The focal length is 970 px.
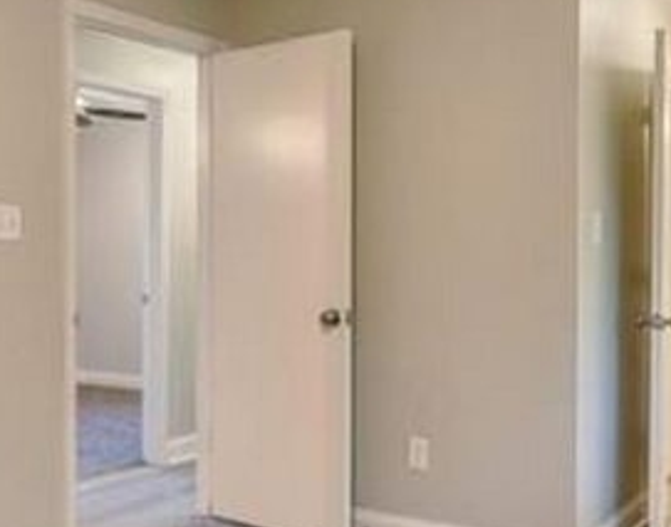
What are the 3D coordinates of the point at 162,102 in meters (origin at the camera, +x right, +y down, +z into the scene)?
(-0.93, -0.87, 5.37)

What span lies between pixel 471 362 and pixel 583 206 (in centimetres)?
71

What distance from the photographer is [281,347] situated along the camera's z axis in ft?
12.8

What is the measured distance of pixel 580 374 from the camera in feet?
11.0

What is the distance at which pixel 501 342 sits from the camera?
11.4 ft

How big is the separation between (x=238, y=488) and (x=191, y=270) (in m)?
1.70

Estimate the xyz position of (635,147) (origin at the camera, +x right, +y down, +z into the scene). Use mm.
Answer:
(1246, -483, 3928)

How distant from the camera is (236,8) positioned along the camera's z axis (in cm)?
428

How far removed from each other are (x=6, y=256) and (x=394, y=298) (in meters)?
1.40

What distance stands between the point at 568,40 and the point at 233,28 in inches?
62.5

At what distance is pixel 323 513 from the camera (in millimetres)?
3722

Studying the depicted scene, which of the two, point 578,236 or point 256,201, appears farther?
point 256,201

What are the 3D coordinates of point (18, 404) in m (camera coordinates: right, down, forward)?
(-1.06, 0.48, 3.38)

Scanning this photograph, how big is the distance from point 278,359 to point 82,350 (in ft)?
15.9

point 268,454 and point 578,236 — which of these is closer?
point 578,236

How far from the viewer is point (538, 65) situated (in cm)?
338

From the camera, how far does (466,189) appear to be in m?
3.56

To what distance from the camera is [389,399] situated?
12.4ft

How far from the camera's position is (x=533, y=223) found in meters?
3.40

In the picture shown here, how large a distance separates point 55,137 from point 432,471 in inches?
72.0
